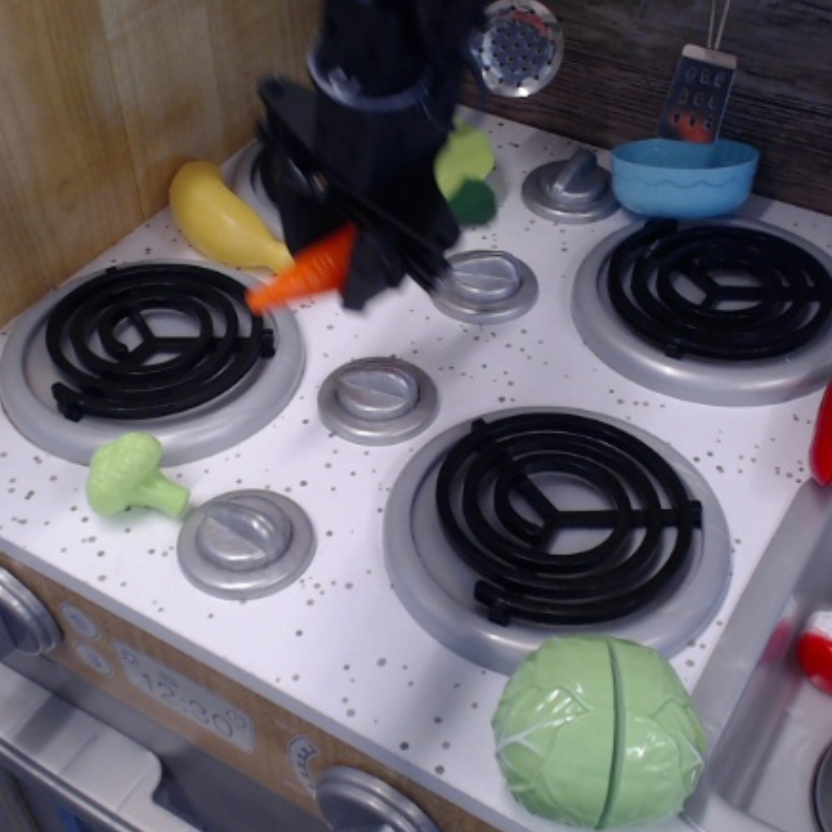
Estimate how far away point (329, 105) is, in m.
0.396
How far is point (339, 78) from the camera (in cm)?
37.7
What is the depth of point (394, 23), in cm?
35.0
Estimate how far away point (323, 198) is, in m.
0.461
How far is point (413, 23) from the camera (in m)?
0.358
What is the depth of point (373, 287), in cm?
44.3
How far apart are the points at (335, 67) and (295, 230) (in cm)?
9.5
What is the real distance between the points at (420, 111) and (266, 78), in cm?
7.0
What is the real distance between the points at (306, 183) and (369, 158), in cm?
4.8
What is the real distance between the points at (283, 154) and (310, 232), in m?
0.044
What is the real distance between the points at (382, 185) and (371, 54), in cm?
6.0
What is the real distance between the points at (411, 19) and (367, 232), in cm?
8.9
